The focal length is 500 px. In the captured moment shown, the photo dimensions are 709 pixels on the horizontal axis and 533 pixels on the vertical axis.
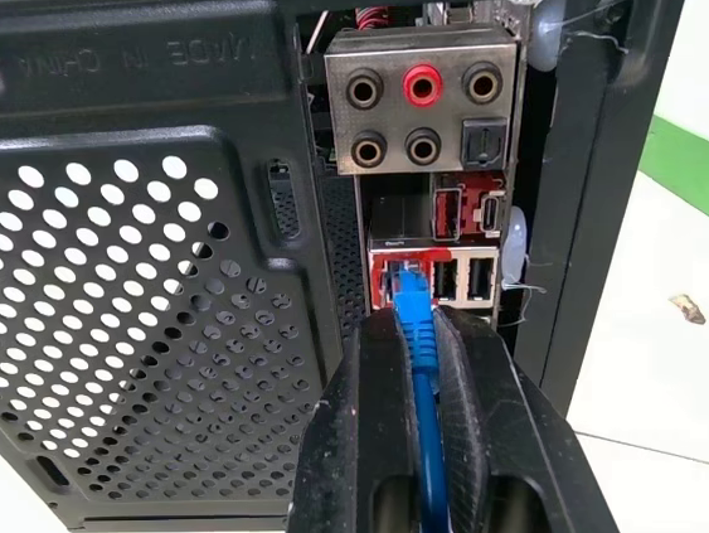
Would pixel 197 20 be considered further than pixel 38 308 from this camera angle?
No

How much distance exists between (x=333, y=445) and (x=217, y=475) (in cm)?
13.5

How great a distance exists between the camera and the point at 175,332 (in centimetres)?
13.7

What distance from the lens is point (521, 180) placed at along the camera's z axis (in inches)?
4.32

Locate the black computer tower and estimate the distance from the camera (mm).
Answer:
[156, 291], 125 mm

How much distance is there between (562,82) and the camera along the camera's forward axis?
93 millimetres

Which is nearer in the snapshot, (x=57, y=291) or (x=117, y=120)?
(x=117, y=120)

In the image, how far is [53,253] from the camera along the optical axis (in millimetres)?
117

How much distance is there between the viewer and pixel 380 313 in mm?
91

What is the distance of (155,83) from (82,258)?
0.050 metres

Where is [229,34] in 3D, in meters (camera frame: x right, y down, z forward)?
(-0.021, -0.040, 0.087)

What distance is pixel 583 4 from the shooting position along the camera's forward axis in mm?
83

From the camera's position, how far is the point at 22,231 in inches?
4.46

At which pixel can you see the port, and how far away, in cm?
[388, 282], 12.1 cm

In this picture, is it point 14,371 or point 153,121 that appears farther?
point 14,371

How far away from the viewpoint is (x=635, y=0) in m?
0.081

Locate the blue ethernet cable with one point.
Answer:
(423, 405)

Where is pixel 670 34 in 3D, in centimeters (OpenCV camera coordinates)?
(5.3, -3.9, 8.2)

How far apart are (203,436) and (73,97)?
11.3 cm

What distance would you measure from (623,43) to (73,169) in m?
0.108
